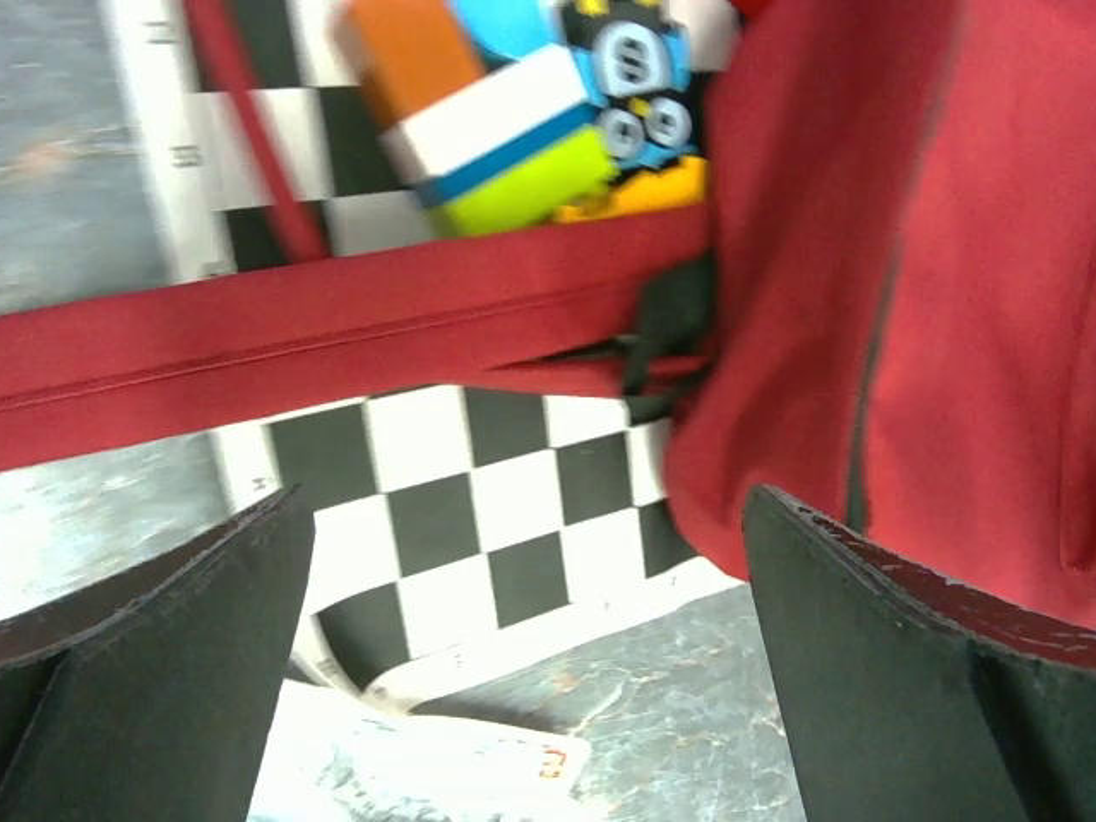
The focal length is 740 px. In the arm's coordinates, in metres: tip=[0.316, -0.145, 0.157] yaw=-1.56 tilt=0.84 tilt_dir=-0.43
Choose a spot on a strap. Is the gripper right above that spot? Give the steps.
Strap: at (228, 360)
Spot straight below the gripper: (365, 413)
Gap right in the picture ≈ -0.050 m
Gap up in the picture ≈ 0.025 m
Picture right, in the arm's axes = (cos(yaw), sin(yaw)) = (cos(-1.56), sin(-1.56)) = (0.011, -1.000)
Picture up, in the arm's axes = (-sin(yaw), cos(yaw)) = (1.000, 0.011)
Move = gap right × picture right + gap up × picture up = -0.050 × (0.011, -1.000) + 0.025 × (1.000, 0.011) = (0.024, 0.050) m
New position = tip + move = (0.316, -0.145) + (0.024, 0.050) = (0.340, -0.095) m
Distance to move = √(0.024² + 0.050²) = 0.055 m
Lined up (within 0.02 m)? 0.055 ≥ 0.02, so no
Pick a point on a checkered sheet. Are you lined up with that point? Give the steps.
Checkered sheet: at (485, 497)
Spot straight below the gripper: (365, 413)
Gap right in the picture ≈ 0.048 m
Gap up in the picture ≈ -0.039 m
Picture right, in the arm's axes = (cos(yaw), sin(yaw)) = (cos(-1.56), sin(-1.56)) = (0.011, -1.000)
Picture up, in the arm's axes = (-sin(yaw), cos(yaw)) = (1.000, 0.011)
Move = gap right × picture right + gap up × picture up = 0.048 × (0.011, -1.000) + (-0.039) × (1.000, 0.011) = (-0.038, -0.048) m
New position = tip + move = (0.316, -0.145) + (-0.038, -0.048) = (0.278, -0.193) m
Distance to move = √((-0.038)² + (-0.048)²) = 0.061 m
Lined up (within 0.02 m)? 0.061 ≥ 0.02, so no
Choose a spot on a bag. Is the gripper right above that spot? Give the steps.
Bag: at (999, 309)
Spot straight below the gripper: (365, 413)
Gap right in the picture ≈ 0.228 m
Gap up in the picture ≈ 0.037 m
Picture right, in the arm's axes = (cos(yaw), sin(yaw)) = (cos(-1.56), sin(-1.56)) = (0.011, -1.000)
Picture up, in the arm's axes = (-sin(yaw), cos(yaw)) = (1.000, 0.011)
Move = gap right × picture right + gap up × picture up = 0.228 × (0.011, -1.000) + 0.037 × (1.000, 0.011) = (0.040, -0.228) m
New position = tip + move = (0.316, -0.145) + (0.040, -0.228) = (0.356, -0.373) m
Distance to move = √(0.040² + (-0.228)²) = 0.231 m
Lined up (within 0.02 m)? 0.231 ≥ 0.02, so no
